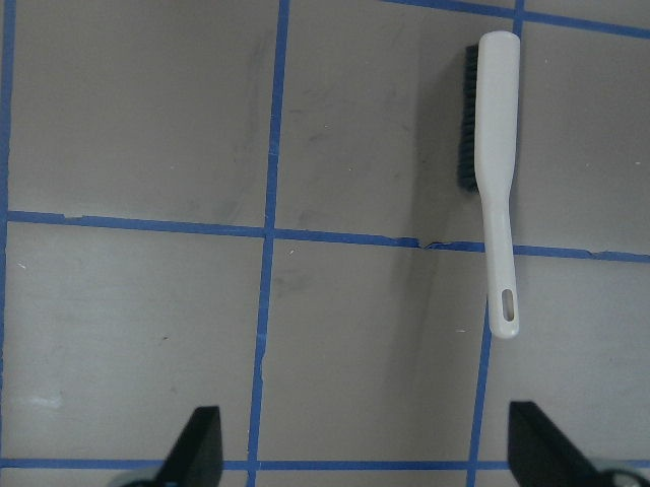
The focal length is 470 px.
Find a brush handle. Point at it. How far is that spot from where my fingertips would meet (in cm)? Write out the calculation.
Where the fingertips would meet: at (362, 414), depth ~ 16.0 cm
Brush handle: at (498, 78), depth ~ 42.5 cm
Forward = object depth - fingertip depth = 42.5 - 16.0 = 26.5 cm
Right of the fingertips ~ 14.3 cm
Down from the fingertips ~ -20.8 cm
Total distance = sqrt(forward**2 + right**2 + down**2) = sqrt(26.5**2 + 14.3**2 + (-20.8)**2) = 36.6 cm
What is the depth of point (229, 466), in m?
0.478
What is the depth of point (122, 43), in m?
0.428
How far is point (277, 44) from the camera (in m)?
0.446
